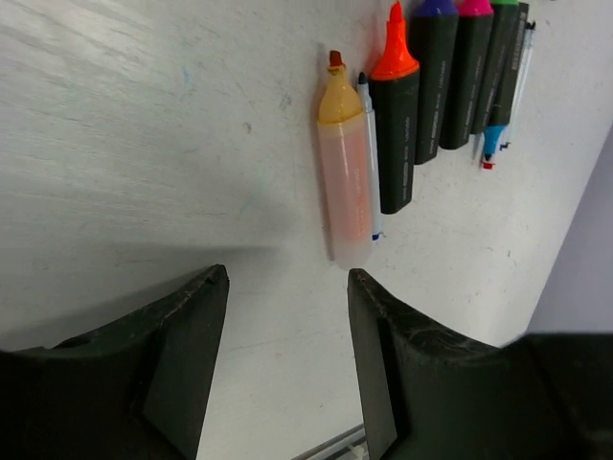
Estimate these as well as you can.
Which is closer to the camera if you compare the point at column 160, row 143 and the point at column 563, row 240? point at column 160, row 143
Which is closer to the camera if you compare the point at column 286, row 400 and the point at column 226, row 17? point at column 226, row 17
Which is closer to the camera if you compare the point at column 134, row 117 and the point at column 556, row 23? point at column 134, row 117
